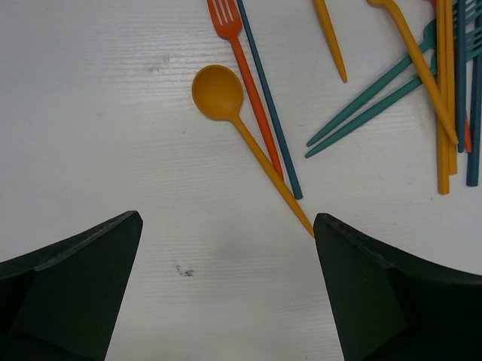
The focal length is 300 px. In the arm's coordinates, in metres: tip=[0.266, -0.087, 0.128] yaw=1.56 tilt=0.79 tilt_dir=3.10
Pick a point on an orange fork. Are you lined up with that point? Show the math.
Orange fork: pixel (228, 24)
Spot straight below the gripper: (228, 191)
Error right in the picture ≈ 0.000 m
Error up in the picture ≈ 0.140 m
Picture right, in the arm's axes = (cos(yaw), sin(yaw)) = (cos(1.56), sin(1.56)) = (0.011, 1.000)
Picture up, in the arm's axes = (-sin(yaw), cos(yaw)) = (-1.000, 0.011)
Move = error right × picture right + error up × picture up = 0.000 × (0.011, 1.000) + 0.140 × (-1.000, 0.011) = (-0.140, 0.002) m
New position = tip + move = (0.266, -0.087) + (-0.140, 0.002) = (0.126, -0.085) m
Length of the move = √((-0.140)² + 0.002²) = 0.140 m
Lined up (within 0.02 m)? 0.140 ≥ 0.02, so no
